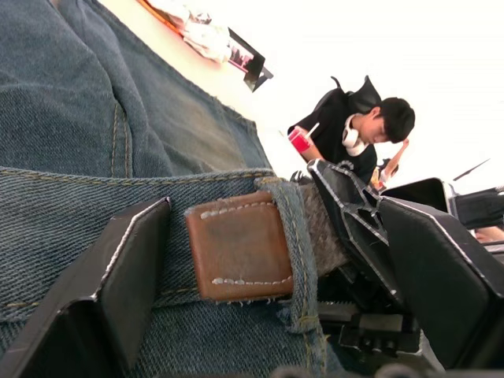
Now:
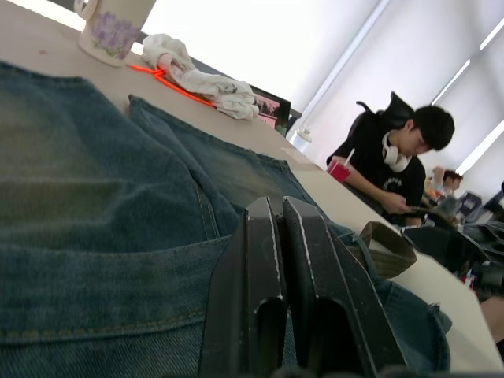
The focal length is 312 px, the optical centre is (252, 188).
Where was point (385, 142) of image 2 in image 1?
[348, 123]
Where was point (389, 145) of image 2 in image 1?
[351, 127]
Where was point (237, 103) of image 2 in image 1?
[208, 38]
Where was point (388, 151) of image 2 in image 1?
[349, 133]
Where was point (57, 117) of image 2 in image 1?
out of view
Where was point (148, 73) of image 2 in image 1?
out of view
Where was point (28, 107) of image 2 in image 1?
out of view
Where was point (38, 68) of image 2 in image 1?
out of view
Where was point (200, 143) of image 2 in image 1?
[154, 71]
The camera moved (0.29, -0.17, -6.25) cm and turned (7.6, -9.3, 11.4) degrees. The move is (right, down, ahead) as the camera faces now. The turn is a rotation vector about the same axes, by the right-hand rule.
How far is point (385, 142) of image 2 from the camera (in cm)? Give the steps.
In image 1: (348, 123)
Lens distortion: small
With the camera's turn undone = (348, 123) rotated by (-7.6, 9.3, -11.4) degrees = (392, 139)
Disparity in x = 392 − 385 = 7 px, too small to triangulate
Depth ≈ 148.6 cm
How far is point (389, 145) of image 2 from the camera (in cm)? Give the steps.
In image 1: (351, 127)
Lens distortion: small
With the camera's turn undone = (351, 127) rotated by (-7.6, 9.3, -11.4) degrees = (396, 142)
Disparity in x = 396 − 389 = 7 px, too small to triangulate
Depth ≈ 147.6 cm
